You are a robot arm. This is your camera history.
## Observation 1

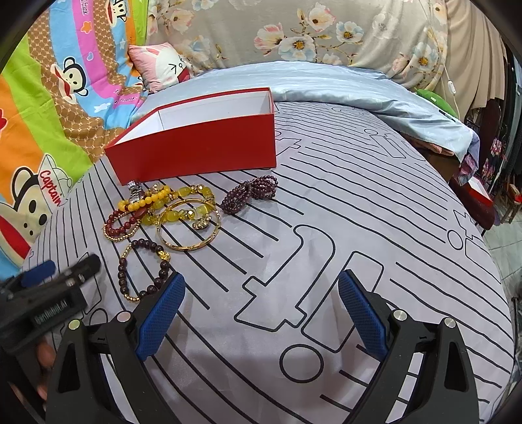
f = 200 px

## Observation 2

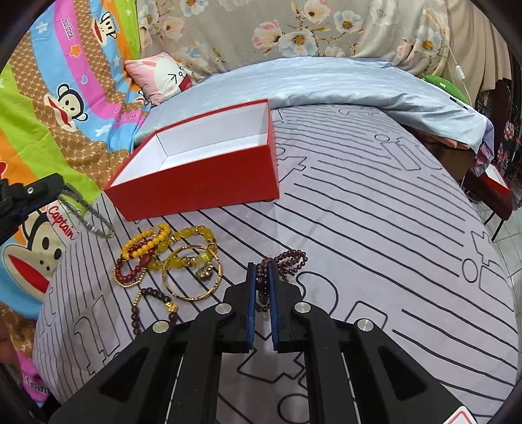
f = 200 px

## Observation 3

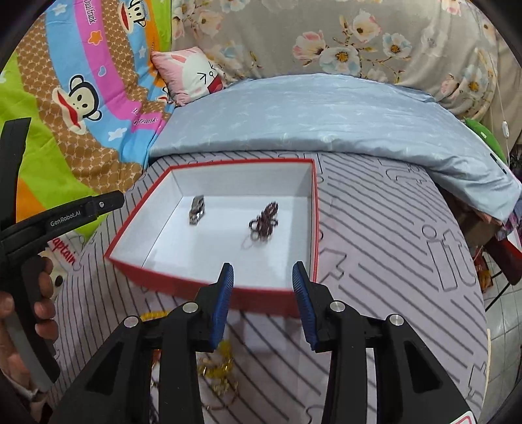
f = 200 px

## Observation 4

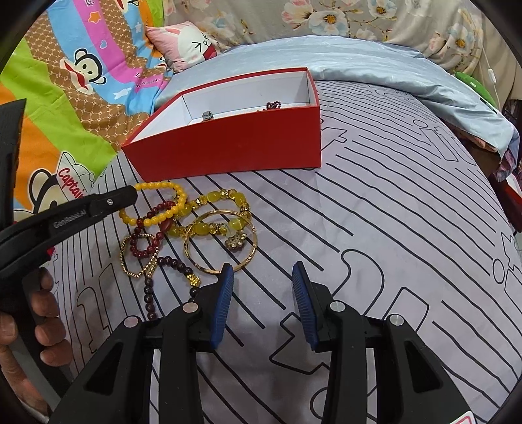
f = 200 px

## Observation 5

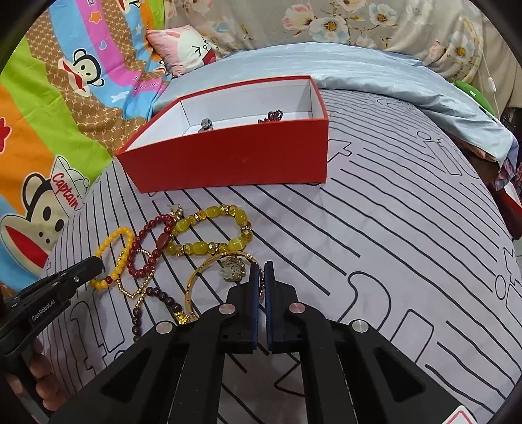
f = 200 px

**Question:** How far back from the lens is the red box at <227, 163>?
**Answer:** 179 mm

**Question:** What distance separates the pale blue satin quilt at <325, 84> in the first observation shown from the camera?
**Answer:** 511 mm

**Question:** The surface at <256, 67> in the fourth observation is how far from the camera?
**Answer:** 419 mm

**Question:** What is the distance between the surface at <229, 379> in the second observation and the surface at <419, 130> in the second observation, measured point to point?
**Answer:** 623 mm

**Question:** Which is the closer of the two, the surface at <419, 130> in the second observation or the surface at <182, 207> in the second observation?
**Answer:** the surface at <182, 207> in the second observation

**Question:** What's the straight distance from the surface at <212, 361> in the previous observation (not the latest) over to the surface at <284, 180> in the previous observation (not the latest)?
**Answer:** 166 mm

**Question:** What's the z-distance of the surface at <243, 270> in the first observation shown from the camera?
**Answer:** 143 mm

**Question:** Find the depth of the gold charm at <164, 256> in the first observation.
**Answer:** 151 mm

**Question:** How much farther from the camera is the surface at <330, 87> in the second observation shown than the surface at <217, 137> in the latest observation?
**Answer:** 269 mm

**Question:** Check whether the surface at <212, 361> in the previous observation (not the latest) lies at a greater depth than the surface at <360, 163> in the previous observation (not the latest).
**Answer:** nope

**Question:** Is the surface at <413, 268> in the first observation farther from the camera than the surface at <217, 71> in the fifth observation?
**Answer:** nope

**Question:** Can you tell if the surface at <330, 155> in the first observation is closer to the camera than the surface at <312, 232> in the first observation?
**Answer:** nope

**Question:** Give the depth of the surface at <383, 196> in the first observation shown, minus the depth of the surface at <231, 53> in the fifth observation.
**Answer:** -696 mm

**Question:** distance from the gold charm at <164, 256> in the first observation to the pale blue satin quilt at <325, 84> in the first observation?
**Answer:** 645 mm

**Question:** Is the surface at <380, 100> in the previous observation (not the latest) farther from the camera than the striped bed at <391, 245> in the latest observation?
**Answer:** yep

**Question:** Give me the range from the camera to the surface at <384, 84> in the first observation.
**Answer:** 726 mm

